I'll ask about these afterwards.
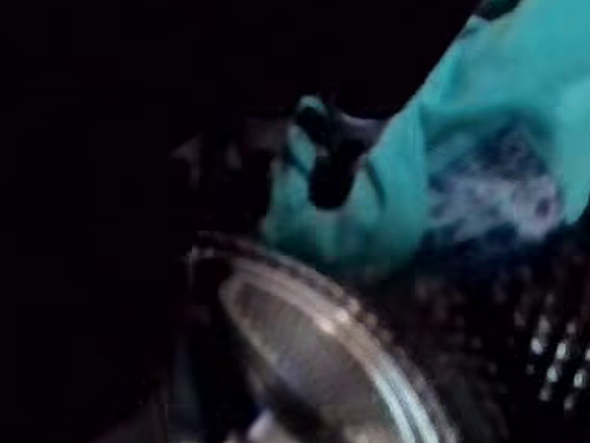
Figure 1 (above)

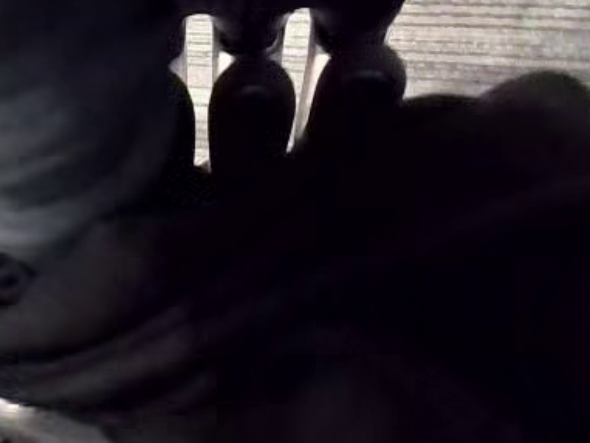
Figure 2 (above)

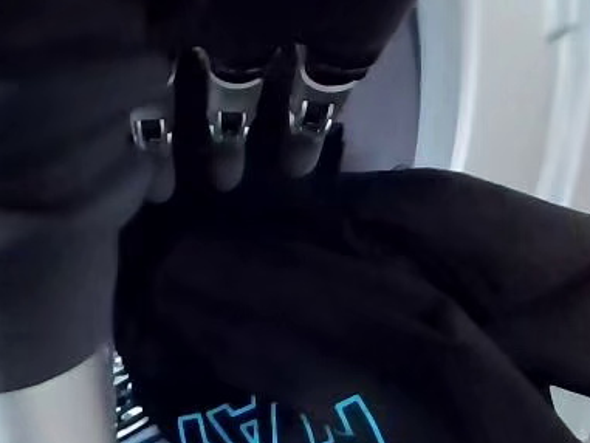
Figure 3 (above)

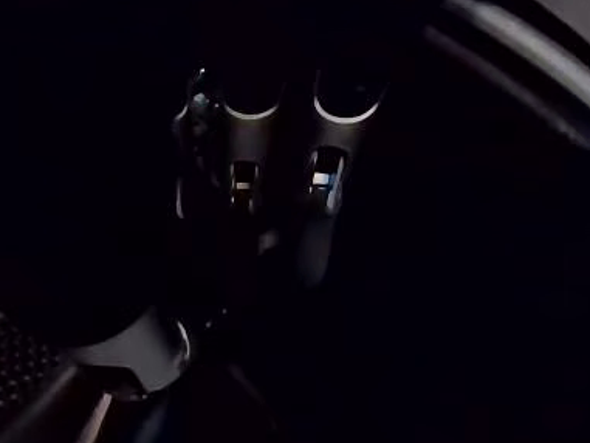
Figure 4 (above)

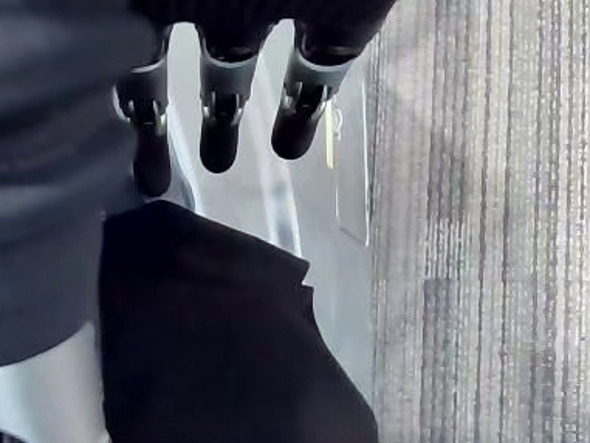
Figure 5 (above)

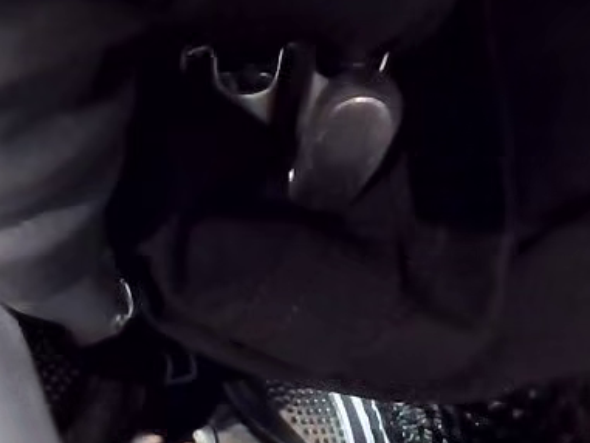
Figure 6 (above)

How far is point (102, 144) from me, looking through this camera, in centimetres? 6.0cm
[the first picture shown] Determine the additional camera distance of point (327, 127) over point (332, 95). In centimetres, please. 3.0cm
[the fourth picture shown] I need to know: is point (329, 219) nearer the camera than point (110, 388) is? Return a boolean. true
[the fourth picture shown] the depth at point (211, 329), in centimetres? 11.3cm
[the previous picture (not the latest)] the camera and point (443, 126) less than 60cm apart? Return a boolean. true
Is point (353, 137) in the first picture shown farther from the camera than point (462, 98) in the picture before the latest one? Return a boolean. false
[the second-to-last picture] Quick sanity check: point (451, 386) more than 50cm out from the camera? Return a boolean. false
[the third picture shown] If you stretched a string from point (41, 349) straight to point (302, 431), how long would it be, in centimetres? 21.1cm
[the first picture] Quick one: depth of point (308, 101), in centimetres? 9.6cm
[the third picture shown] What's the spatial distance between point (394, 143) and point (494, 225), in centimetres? 5.8cm
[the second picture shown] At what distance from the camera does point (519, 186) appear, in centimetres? 9.4cm
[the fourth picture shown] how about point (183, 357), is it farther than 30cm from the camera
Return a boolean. false
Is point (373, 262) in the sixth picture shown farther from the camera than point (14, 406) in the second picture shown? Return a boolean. true
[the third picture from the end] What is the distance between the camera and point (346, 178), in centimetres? 9.1cm
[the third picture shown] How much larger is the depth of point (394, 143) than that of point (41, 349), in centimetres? 17.8cm
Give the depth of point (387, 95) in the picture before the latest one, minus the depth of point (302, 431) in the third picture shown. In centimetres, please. 23.5cm
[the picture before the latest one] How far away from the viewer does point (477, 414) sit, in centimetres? 39.8cm
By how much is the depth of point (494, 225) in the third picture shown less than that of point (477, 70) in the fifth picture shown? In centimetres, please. 22.4cm
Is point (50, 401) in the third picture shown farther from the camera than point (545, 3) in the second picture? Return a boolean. false
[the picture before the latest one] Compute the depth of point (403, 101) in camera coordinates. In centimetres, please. 47.6cm
